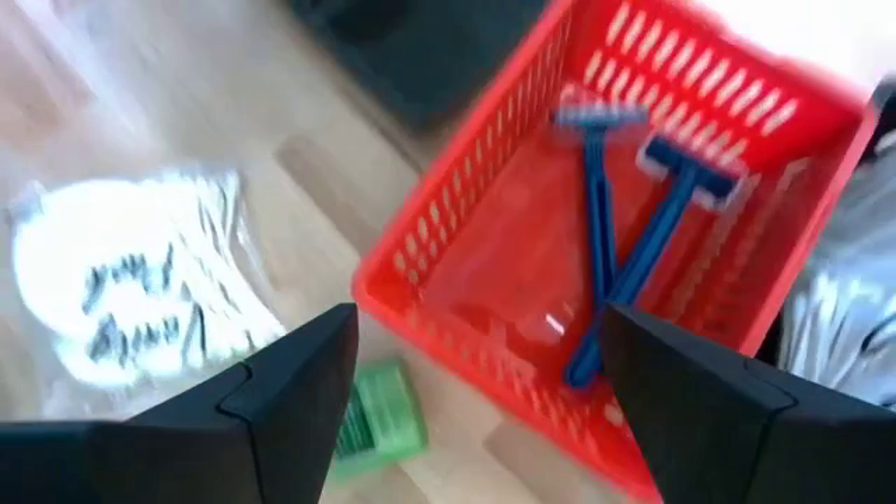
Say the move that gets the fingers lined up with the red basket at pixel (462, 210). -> 0.4 cm left and 0.6 cm up to line up with the red basket at pixel (462, 210).
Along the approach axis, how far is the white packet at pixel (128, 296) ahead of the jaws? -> Around 5.8 cm to go.
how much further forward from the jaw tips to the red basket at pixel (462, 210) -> 8.5 cm.
